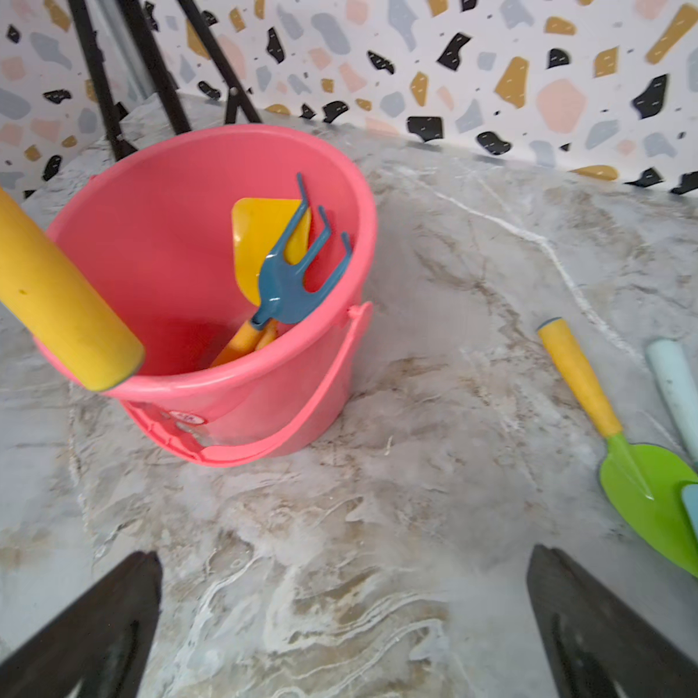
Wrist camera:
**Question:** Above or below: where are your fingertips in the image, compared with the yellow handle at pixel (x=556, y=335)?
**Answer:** Below

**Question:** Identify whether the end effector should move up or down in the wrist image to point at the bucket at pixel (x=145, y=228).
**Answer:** Up

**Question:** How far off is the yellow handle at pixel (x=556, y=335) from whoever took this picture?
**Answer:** Approximately 13 in

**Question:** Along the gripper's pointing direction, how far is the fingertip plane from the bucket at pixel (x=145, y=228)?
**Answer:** Approximately 10 in

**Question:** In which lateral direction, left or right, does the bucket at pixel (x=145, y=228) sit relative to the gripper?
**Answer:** Left

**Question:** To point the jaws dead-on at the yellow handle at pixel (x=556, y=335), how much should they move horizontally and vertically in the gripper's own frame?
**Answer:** Right by 7 in and down by 2 in

